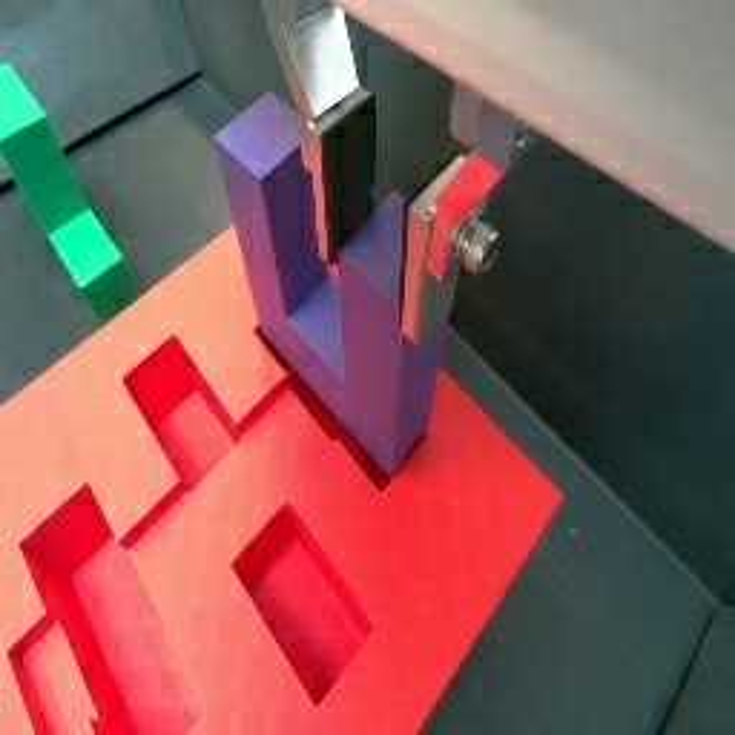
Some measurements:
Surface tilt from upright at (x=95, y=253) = 89 deg
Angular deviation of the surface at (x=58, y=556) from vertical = 4 deg
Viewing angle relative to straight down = 33 deg
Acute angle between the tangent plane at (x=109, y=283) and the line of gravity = 1 deg
